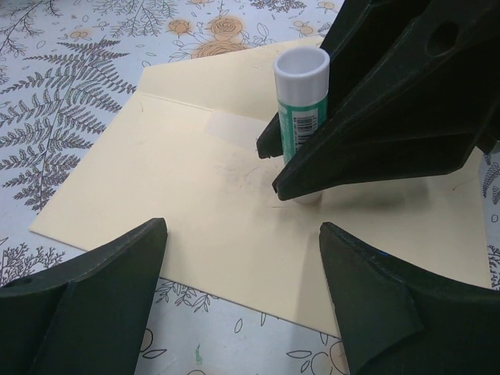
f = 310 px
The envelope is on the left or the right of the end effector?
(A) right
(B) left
B

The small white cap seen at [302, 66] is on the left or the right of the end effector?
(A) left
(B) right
B

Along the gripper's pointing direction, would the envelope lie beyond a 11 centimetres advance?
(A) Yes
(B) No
B

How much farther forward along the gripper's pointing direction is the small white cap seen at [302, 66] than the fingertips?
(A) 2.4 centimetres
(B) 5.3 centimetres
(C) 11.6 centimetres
A

